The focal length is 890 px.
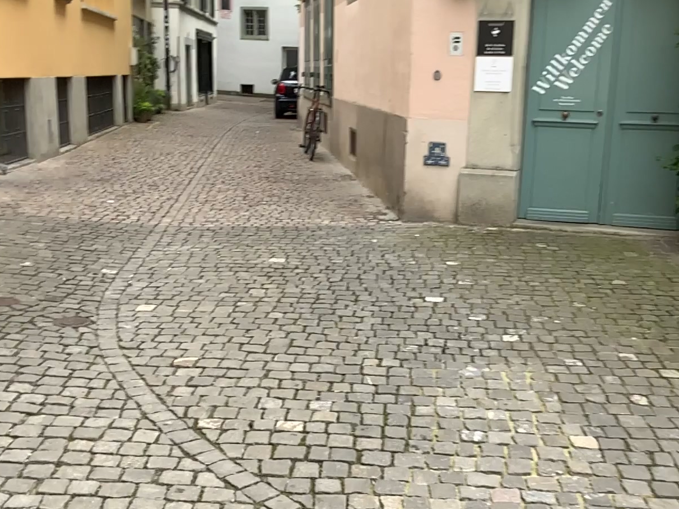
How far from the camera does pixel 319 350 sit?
4.50m

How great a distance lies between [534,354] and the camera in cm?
448

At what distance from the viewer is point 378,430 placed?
3565 mm

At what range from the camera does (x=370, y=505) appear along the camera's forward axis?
297 cm

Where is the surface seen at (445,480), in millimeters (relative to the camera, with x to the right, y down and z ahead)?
(380, 811, 3157)

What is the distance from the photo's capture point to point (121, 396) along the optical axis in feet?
12.6

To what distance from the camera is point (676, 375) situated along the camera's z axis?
166 inches

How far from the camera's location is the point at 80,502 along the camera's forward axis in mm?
2890

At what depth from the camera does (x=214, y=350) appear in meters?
4.47

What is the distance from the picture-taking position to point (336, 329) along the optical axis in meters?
4.83
